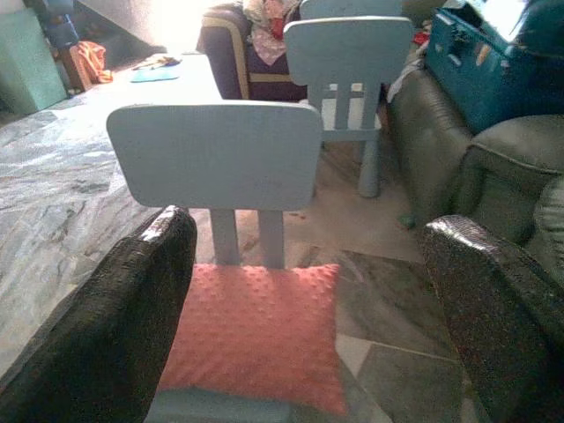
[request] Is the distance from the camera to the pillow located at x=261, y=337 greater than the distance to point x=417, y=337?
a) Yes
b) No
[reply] b
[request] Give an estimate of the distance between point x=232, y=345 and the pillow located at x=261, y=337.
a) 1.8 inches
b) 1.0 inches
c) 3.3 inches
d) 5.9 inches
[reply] a
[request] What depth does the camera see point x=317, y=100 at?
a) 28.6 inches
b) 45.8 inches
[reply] b
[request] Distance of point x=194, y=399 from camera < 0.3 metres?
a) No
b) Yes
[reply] a
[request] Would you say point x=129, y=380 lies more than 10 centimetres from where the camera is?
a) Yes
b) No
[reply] b
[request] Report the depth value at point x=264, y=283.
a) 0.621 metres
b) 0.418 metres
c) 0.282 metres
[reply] a
